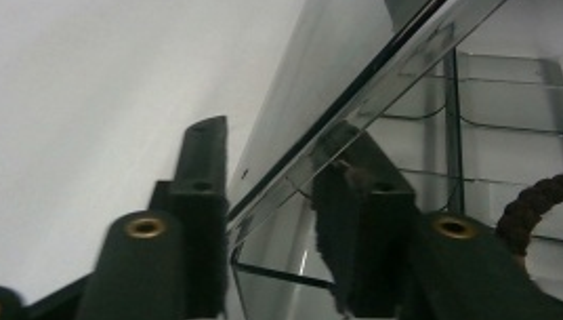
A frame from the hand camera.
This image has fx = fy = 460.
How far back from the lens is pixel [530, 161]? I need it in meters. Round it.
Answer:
Around 0.20 m.
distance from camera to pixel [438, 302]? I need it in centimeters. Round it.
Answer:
Around 6 cm.
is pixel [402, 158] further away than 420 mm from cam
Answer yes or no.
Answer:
No.
